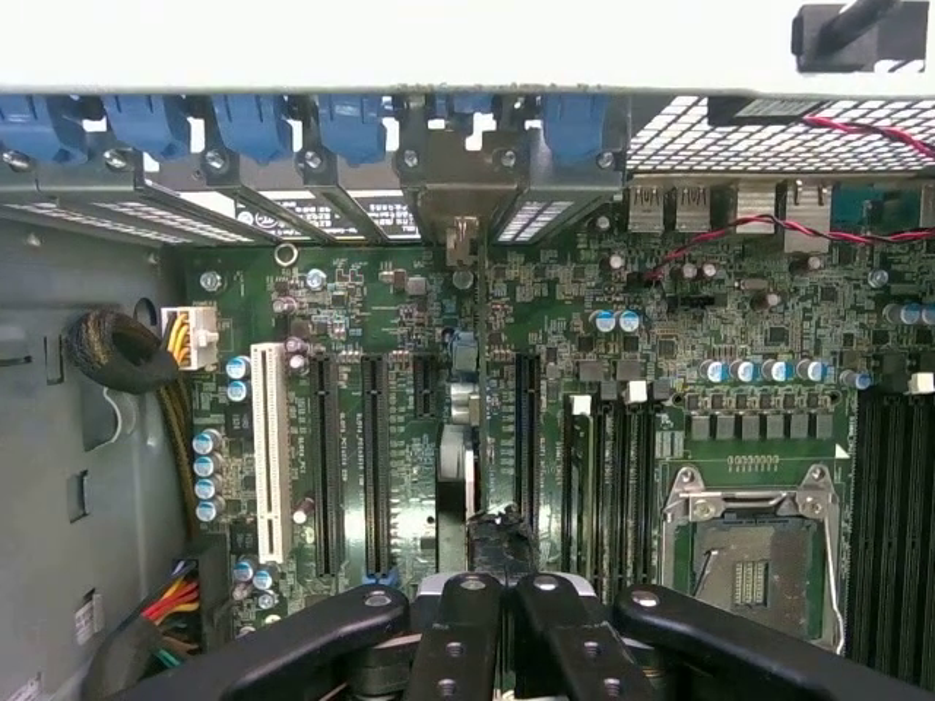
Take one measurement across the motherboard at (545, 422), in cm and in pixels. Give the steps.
True size ≈ 27.5 cm
Edges: (194, 412), (857, 431)
Size in the image = √((857 - 194)² + (431 - 412)²) = 663 px
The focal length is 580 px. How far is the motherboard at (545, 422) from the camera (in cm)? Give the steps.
Depth = focal length · true size / size in the image = 580 · 27.5 / 663 = 24.1 cm
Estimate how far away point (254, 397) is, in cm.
22.1
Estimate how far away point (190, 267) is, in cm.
22.6
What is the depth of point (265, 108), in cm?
10.5
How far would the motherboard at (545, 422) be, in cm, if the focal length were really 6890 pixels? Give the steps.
Depth = focal length · true size / size in the image = 6890 · 27.5 / 663 = 285.8 cm
